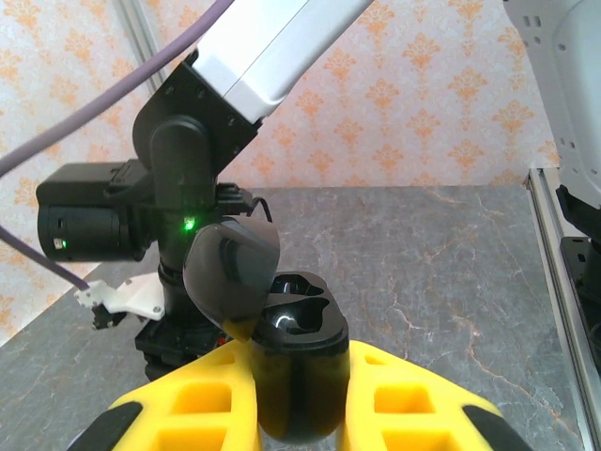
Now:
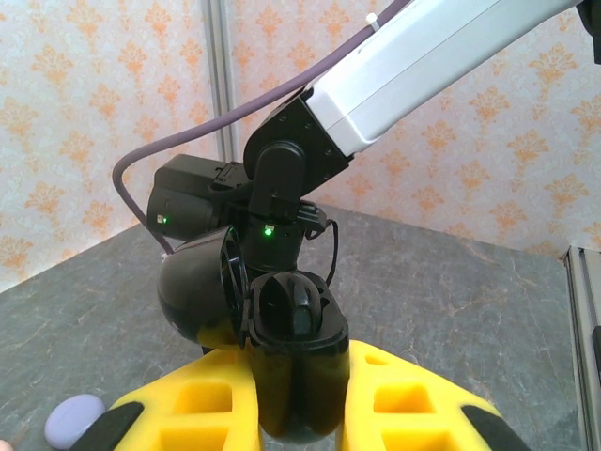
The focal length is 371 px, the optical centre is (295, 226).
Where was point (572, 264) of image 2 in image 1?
[534, 185]
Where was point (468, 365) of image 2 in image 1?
[450, 305]
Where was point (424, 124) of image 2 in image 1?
[366, 86]
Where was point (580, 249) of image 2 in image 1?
[540, 169]
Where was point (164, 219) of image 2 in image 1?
moved
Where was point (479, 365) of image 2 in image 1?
[460, 302]
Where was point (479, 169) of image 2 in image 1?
[428, 117]
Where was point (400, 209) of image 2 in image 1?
[365, 174]
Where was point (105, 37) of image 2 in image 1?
[29, 76]
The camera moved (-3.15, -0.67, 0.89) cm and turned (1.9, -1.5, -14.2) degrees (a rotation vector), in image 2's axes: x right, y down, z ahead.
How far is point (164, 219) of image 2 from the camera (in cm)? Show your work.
Same point in image 1: it moved, so can't triangulate
Depth ≈ 29.3 cm
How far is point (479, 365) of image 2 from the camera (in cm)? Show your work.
Same point in image 1: (460, 302)
Lens distortion: small
Without the rotation = (460, 302) rotated by (-1.9, 1.5, 14.2) degrees = (447, 356)
Disparity in x = 447 - 479 = -32 px
Pixels from centre = 447 - 295 = 152 px
Depth = (focal length × move right - pixels from centre × move ahead) / disparity = (371 × (-3.15) - 152 × 0.89) / (-32) = (-1168.65 - 135.28) / (-32) = -1303.93 / (-32) = 40.7 cm
